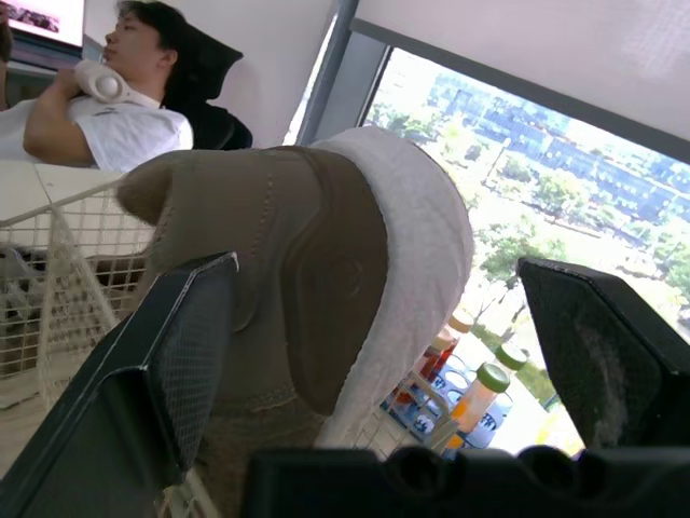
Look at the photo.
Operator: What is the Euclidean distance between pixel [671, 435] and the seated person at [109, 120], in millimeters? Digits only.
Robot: 1019
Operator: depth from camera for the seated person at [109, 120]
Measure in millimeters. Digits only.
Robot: 866
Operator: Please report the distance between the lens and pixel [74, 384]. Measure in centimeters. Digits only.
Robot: 6.0
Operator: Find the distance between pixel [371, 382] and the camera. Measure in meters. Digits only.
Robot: 0.119
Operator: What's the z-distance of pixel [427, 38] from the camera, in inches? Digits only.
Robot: 35.3
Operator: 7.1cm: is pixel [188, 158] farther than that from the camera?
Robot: Yes.
